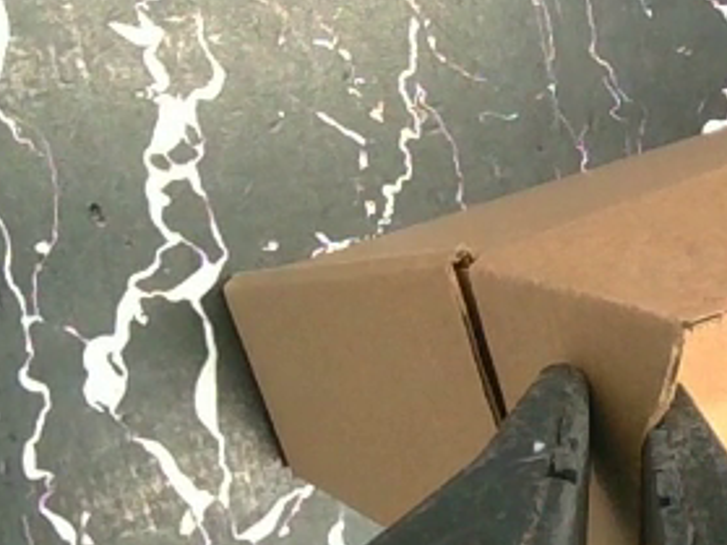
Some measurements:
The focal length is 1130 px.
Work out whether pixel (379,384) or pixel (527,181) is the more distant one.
Pixel (527,181)
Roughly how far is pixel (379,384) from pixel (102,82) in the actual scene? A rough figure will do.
14 cm
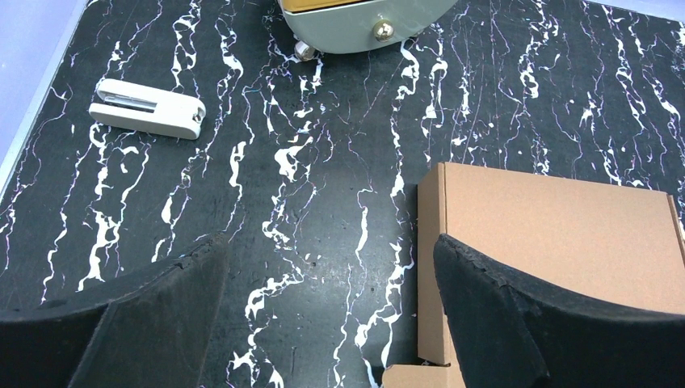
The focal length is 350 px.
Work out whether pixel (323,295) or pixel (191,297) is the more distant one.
Pixel (323,295)
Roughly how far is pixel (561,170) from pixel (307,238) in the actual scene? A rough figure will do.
33 cm
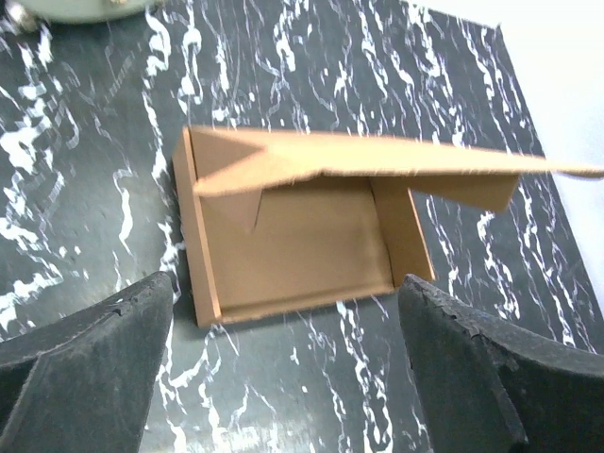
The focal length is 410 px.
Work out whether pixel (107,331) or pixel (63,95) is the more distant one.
Pixel (63,95)
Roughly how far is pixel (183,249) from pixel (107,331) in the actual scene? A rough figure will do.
32 cm
